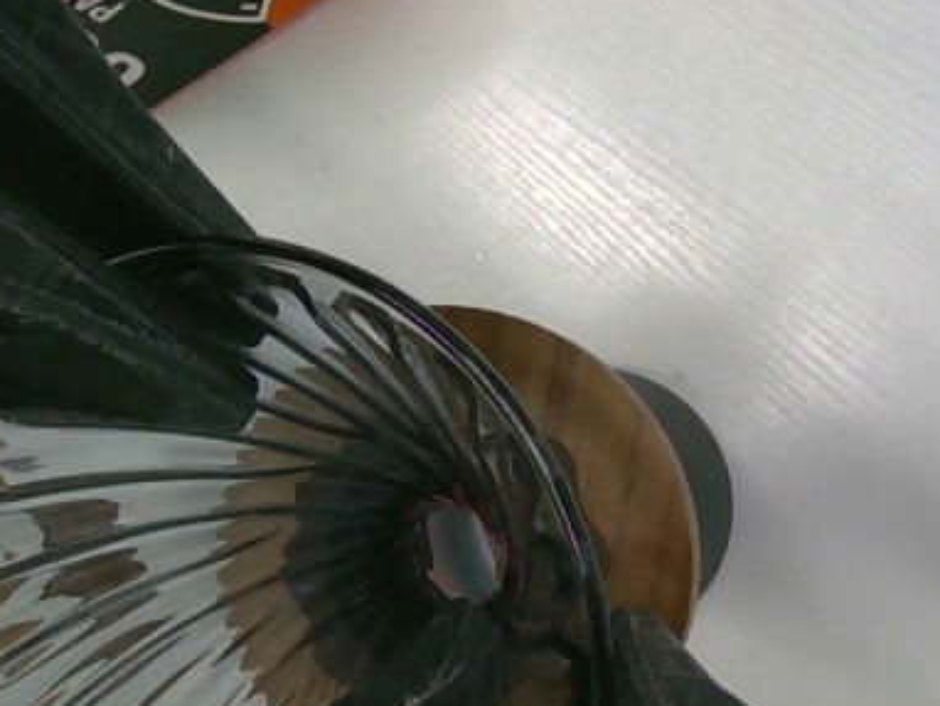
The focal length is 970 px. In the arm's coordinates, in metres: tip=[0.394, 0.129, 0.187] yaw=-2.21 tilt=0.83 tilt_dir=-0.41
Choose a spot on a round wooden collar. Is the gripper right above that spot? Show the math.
Round wooden collar: at (616, 453)
Spot straight below the gripper: (568, 601)
Error right in the picture ≈ 0.004 m
Error up in the picture ≈ 0.024 m
Picture right, in the arm's axes = (cos(yaw), sin(yaw)) = (cos(-2.21), sin(-2.21)) = (-0.597, -0.803)
Picture up, in the arm's axes = (-sin(yaw), cos(yaw)) = (0.803, -0.597)
Move = error right × picture right + error up × picture up = 0.004 × (-0.597, -0.803) + 0.024 × (0.803, -0.597) = (0.017, -0.018) m
New position = tip + move = (0.394, 0.129) + (0.017, -0.018) = (0.411, 0.111) m
Distance to move = √(0.017² + (-0.018)²) = 0.025 m
Lined up (within 0.02 m)? 0.025 ≥ 0.02, so no
